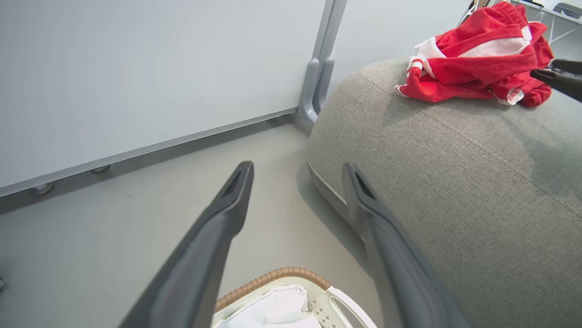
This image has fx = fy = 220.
- distance from the clothing at <472, 68> to the grey post at <318, 68>: 44.9cm
- distance camera to the clothing at <472, 68>: 26.8cm
- the point at <528, 127> to the seat at <454, 182> straight line: 13.4cm
- estimated depth of the seat at <454, 182>: 28.1cm
